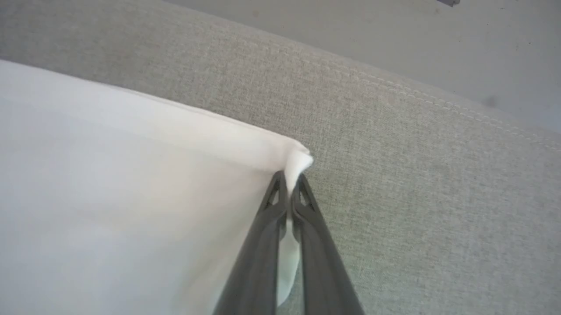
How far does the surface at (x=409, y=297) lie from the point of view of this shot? 0.111 metres
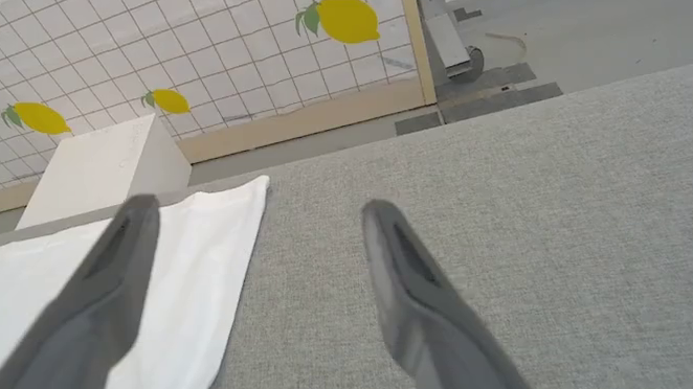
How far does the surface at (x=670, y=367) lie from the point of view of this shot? 0.213 metres
